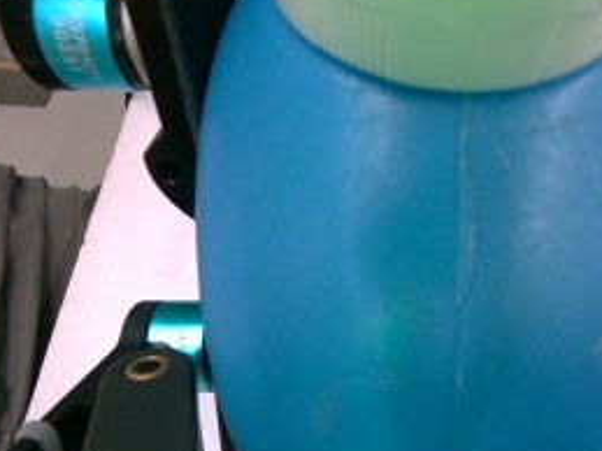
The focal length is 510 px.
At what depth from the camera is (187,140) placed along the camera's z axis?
0.070 m

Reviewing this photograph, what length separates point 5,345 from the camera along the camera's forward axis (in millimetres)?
314

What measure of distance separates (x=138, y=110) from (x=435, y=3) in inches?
13.58

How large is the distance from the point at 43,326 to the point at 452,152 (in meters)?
0.339

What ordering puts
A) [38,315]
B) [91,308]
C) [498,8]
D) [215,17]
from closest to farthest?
1. [498,8]
2. [215,17]
3. [91,308]
4. [38,315]

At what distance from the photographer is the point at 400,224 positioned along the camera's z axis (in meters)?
0.045

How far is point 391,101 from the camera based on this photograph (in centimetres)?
4.5

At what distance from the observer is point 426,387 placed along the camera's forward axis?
46 millimetres

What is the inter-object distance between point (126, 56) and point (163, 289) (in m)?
0.228

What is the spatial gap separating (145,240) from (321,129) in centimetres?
27.2

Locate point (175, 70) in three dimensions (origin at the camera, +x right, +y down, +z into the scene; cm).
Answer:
(-1.5, -1.9, 6.3)

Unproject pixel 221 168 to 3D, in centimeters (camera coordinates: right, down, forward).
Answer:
(-0.8, -0.6, 5.4)

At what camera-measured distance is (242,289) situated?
0.052 metres

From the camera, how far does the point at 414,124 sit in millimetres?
44

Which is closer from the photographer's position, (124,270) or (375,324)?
(375,324)

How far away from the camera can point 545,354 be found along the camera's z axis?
0.045 metres

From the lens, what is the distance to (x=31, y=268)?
334 mm

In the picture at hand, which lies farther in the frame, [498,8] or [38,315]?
[38,315]

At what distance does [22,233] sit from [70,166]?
0.741 meters

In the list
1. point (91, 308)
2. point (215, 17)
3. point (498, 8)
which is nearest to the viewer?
point (498, 8)

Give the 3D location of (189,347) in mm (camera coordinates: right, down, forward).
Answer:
(-16, 18, 76)

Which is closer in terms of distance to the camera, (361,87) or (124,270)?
(361,87)

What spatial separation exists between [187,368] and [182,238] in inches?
9.62
